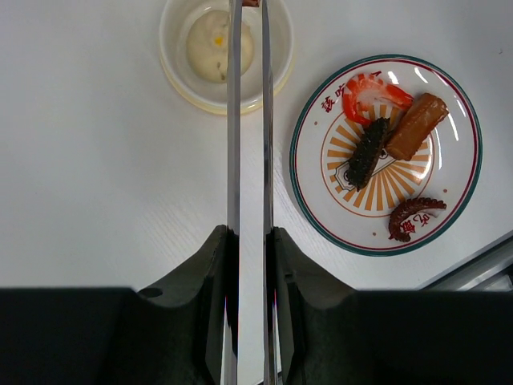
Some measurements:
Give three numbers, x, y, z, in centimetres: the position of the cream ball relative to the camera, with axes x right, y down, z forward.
[-4.2, -12.8, 25.6]
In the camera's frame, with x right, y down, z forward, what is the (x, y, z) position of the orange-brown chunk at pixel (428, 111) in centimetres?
[16.8, -8.2, 30.5]
